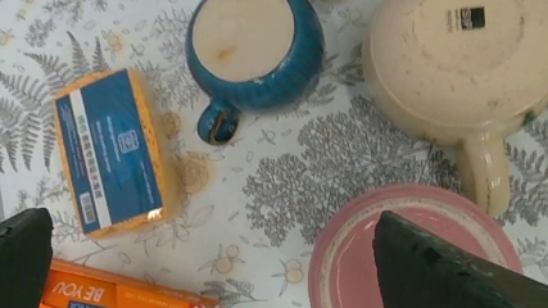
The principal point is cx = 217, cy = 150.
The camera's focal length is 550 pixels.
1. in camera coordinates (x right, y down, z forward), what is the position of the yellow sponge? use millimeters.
(-74, -4, 373)
